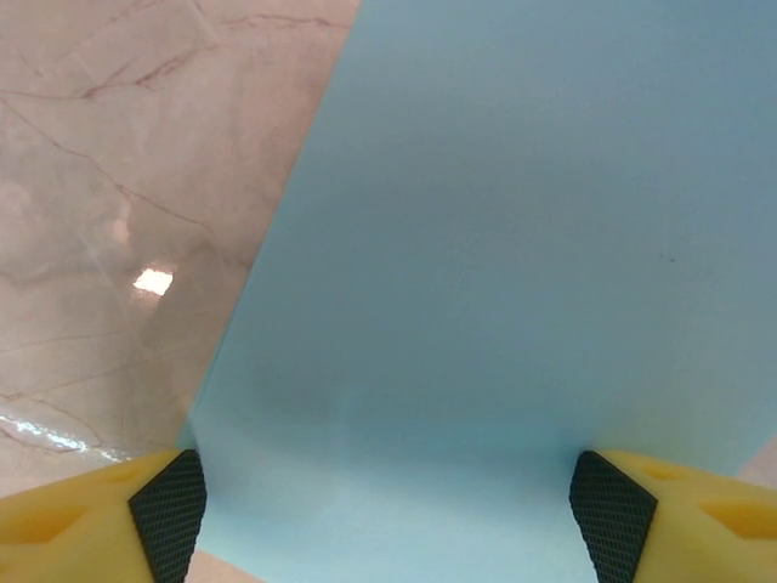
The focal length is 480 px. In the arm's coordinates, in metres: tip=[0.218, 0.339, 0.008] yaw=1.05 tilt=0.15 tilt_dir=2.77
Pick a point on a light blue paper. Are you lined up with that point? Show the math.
Light blue paper: pixel (514, 272)
Going straight down, the gripper lands at: (390, 472)
Offset right in the picture: about 0.021 m
Offset up in the picture: about 0.041 m
Picture right, in the arm's axes = (cos(yaw), sin(yaw)) = (cos(1.05), sin(1.05)) = (0.498, 0.867)
Picture up, in the arm's axes = (-sin(yaw), cos(yaw)) = (-0.867, 0.498)
Move = offset right * picture right + offset up * picture up = 0.021 * (0.498, 0.867) + 0.041 * (-0.867, 0.498) = (-0.025, 0.039) m
Goal = tip + move = (0.218, 0.339) + (-0.025, 0.039) = (0.193, 0.378) m
Distance to move = sqrt((-0.025)^2 + 0.039^2) = 0.046 m
Lined up (within 0.02 m)? 0.046 >= 0.02, so no
